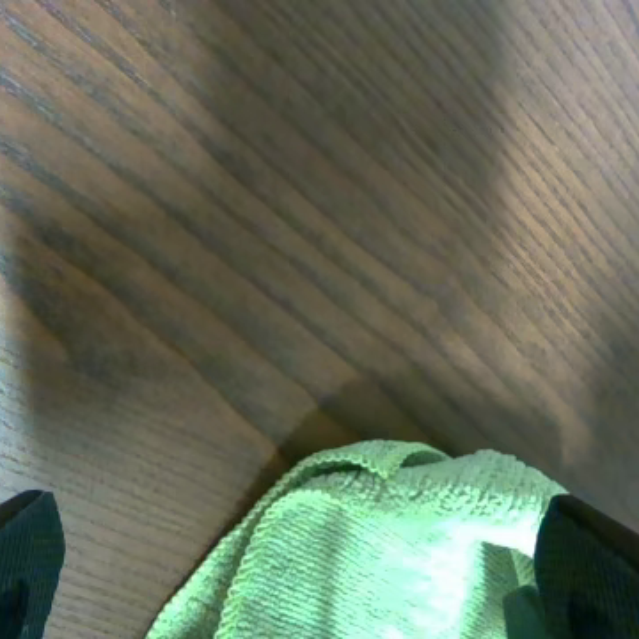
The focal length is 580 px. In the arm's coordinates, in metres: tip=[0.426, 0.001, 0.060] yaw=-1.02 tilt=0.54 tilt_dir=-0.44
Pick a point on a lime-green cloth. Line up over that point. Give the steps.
Lime-green cloth: at (378, 549)
Where the gripper would land: (174, 403)
Gap right in the picture ≈ 0.058 m
Gap up in the picture ≈ -0.050 m
Picture right, in the arm's axes = (cos(yaw), sin(yaw)) = (cos(-1.02), sin(-1.02)) = (0.523, -0.852)
Picture up, in the arm's axes = (-sin(yaw), cos(yaw)) = (0.852, 0.523)
Move = gap right × picture right + gap up × picture up = 0.058 × (0.523, -0.852) + (-0.050) × (0.852, 0.523) = (-0.012, -0.076) m
Goal = tip + move = (0.426, 0.001) + (-0.012, -0.076) = (0.414, -0.075) m
Distance to move = √((-0.012)² + (-0.076)²) = 0.077 m
Lined up before moving (within 0.02 m)? 0.077 ≥ 0.02, so no
